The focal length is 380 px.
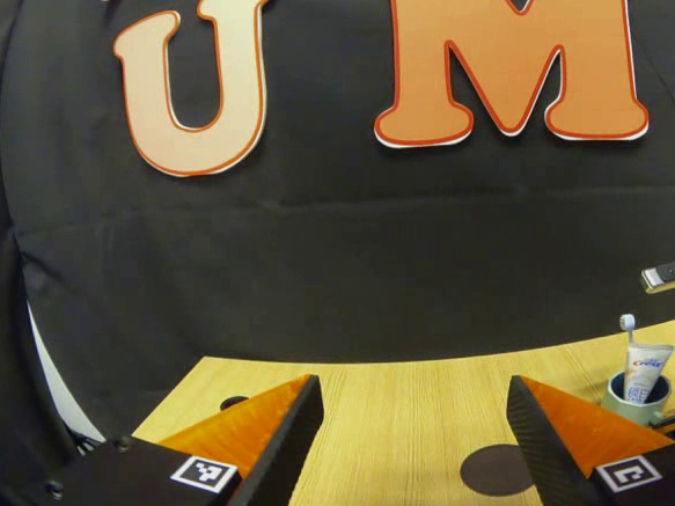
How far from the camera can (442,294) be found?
55.0cm

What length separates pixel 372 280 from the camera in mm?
557

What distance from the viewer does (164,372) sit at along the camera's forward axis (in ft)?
2.499

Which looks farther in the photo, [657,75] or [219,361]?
[219,361]

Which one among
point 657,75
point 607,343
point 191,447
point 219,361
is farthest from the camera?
point 219,361

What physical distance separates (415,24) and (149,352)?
2.816 feet

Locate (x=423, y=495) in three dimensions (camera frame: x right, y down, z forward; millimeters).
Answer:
(82, 339, 354)

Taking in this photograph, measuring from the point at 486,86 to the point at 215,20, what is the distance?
0.399 m

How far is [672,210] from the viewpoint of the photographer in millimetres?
406

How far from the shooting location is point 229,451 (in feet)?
0.302

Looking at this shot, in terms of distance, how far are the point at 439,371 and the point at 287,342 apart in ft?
0.889

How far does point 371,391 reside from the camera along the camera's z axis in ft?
1.897

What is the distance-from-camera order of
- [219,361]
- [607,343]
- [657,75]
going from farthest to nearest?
1. [219,361]
2. [607,343]
3. [657,75]

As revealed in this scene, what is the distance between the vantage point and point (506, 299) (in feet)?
1.756

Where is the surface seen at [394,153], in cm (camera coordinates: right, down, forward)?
(7.1, -14.6, 45.8)

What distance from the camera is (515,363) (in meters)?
0.570

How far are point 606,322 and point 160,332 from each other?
865 millimetres

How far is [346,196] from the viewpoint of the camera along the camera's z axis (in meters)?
0.500

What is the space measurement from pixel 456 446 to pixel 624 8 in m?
0.727

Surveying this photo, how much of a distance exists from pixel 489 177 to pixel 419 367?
0.389m

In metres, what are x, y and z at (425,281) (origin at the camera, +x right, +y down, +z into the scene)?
(0.130, 0.051, 0.543)

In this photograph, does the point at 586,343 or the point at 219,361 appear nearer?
the point at 586,343
